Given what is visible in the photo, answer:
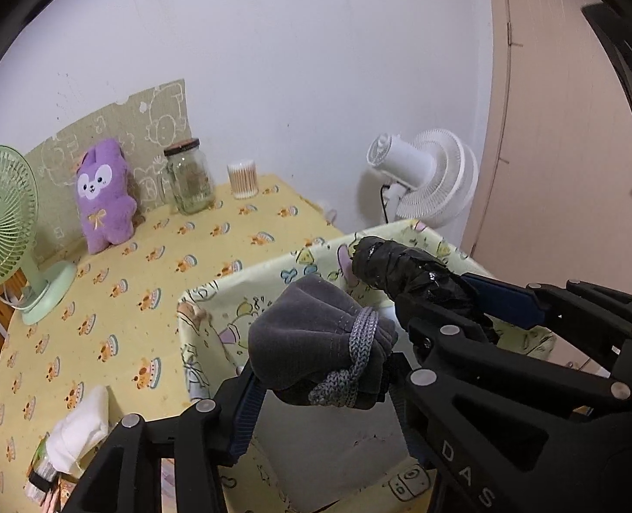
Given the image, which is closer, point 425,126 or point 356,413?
point 356,413

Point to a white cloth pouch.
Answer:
(81, 430)

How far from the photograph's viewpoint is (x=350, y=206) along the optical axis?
81.8 centimetres

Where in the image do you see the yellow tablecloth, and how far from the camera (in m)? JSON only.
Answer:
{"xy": [159, 261], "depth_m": 0.366}

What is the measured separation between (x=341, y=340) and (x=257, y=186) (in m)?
0.535

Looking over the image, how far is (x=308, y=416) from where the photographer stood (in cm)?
17.2

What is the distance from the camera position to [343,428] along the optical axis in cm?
16.3

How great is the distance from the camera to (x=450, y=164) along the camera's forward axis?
56.2 cm

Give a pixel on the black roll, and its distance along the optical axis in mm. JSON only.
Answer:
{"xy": [402, 270], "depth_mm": 138}

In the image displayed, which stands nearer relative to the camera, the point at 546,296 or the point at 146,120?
the point at 546,296

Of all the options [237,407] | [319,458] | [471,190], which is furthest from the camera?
[471,190]

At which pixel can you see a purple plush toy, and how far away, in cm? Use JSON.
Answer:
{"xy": [105, 196], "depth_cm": 38.6}

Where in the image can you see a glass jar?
(189, 177)

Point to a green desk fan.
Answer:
[3, 227]

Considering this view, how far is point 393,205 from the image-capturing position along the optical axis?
0.674 metres

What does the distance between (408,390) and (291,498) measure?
0.482 ft

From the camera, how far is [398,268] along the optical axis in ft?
0.461

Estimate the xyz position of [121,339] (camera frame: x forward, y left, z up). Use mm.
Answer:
(246, 234, -90)

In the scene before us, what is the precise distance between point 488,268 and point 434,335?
123.7 centimetres

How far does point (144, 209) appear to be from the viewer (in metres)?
0.528

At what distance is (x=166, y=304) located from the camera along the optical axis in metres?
0.290

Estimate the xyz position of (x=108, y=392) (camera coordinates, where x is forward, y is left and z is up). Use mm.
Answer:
(188, 220, -133)

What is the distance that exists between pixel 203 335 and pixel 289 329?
85mm
